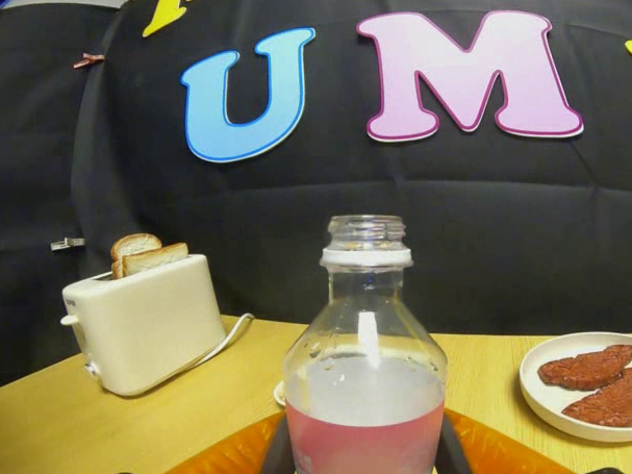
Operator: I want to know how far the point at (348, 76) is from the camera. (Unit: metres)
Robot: 0.520 metres
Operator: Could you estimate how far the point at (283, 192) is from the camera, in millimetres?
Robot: 589 millimetres
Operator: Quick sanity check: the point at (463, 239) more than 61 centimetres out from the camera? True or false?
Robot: false
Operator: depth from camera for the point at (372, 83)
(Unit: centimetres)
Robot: 50.5 centimetres
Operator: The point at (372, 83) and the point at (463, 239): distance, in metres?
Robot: 0.323 metres
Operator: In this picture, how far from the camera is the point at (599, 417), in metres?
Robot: 0.168 metres
